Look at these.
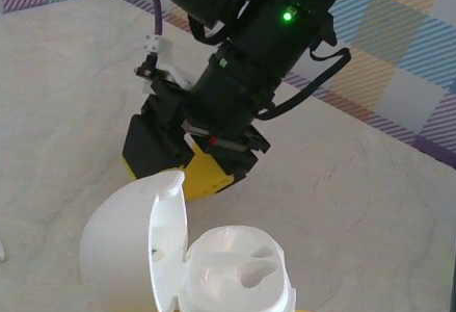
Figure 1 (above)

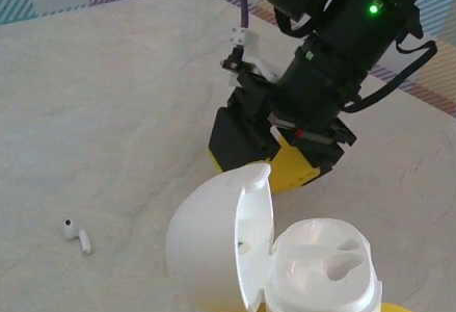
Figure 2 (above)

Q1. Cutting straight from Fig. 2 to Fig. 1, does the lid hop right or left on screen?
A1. left

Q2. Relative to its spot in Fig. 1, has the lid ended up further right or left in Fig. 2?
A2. right

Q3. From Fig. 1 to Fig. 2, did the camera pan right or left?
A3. left

